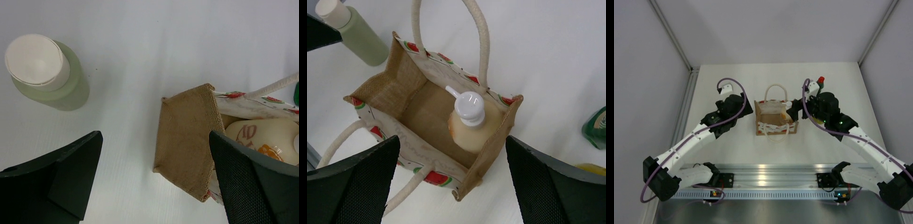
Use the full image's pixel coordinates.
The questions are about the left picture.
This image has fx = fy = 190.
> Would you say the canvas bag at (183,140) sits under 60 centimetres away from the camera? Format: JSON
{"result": true}
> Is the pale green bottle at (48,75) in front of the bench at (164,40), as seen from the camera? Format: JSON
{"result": true}
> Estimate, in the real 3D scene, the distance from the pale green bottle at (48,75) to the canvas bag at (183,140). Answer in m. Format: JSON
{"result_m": 0.199}
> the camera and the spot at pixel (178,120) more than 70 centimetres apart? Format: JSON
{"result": false}
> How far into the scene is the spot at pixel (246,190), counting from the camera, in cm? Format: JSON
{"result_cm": 8.6}
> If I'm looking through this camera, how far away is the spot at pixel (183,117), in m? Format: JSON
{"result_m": 0.284}
